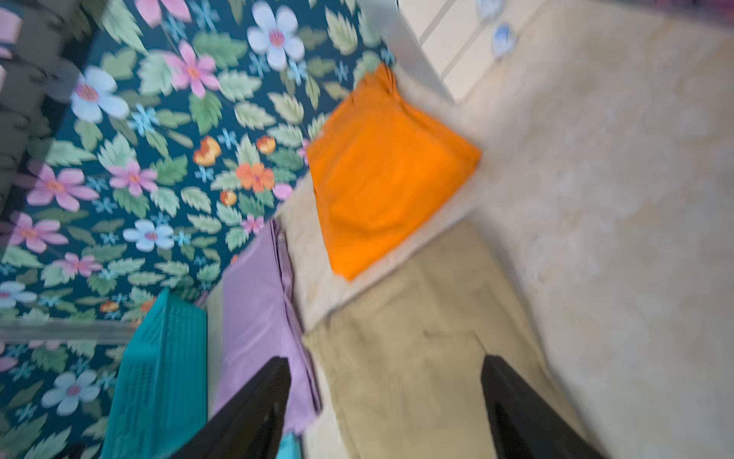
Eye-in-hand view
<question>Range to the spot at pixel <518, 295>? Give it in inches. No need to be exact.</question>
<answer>The camera is 10 in from the spot at pixel <518, 295>.</answer>
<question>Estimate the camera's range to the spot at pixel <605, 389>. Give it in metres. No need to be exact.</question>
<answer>Approximately 0.19 m.</answer>
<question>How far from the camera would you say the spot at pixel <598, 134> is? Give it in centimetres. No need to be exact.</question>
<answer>25 cm from the camera.</answer>
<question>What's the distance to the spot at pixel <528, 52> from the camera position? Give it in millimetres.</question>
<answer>It's 315 mm away.</answer>
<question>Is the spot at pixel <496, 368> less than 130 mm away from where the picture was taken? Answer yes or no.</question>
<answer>Yes</answer>
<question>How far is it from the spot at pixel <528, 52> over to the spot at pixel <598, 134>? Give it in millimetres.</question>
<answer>They're about 137 mm apart.</answer>
